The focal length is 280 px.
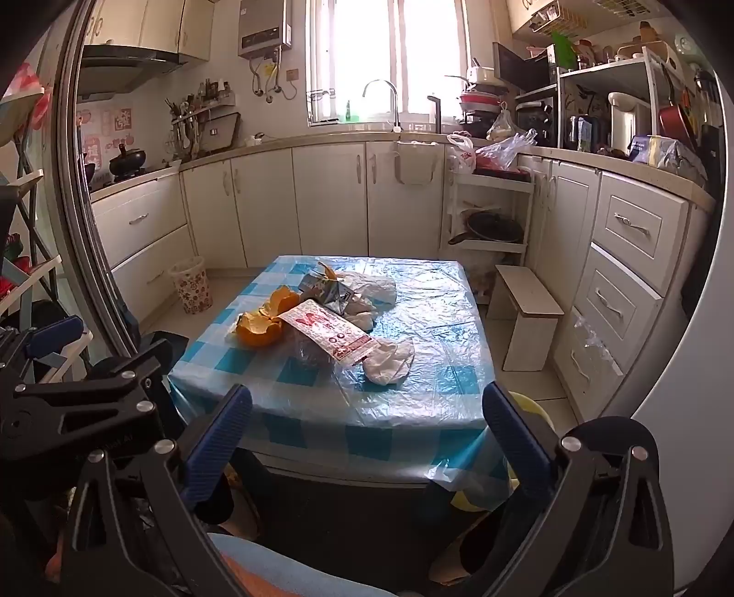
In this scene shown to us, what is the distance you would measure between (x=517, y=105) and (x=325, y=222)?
1.339 m

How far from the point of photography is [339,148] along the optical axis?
3.874 feet

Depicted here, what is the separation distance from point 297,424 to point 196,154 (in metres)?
2.039

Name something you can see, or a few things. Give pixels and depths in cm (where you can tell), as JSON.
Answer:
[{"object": "patterned waste basket", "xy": [191, 285], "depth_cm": 122.9}, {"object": "blue checked cloth", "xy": [436, 368], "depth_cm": 38.5}, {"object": "red-and-white wrapper", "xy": [333, 338], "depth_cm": 36.8}, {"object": "clear plastic bag", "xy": [372, 287]}, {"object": "crushed drink carton", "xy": [328, 287], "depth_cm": 43.8}, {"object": "small white stool", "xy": [528, 317], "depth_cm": 80.5}]

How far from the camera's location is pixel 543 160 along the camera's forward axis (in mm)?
845

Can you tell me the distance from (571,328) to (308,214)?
128.2 centimetres

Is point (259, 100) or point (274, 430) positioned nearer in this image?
point (274, 430)

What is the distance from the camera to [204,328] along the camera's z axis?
1199mm

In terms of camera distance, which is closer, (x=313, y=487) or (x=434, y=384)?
(x=434, y=384)

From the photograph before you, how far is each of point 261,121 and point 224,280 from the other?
3.724 ft

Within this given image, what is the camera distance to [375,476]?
11.55 inches

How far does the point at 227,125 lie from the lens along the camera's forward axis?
148.3 centimetres

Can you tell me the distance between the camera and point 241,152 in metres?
1.211

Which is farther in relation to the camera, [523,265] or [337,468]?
[523,265]

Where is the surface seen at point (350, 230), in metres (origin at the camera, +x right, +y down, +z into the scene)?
(-0.085, -0.389, 1.395)

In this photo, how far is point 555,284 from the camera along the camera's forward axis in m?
0.869

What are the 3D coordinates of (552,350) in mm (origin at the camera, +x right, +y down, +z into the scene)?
(675, 157, 862)

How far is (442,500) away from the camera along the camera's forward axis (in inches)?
18.58
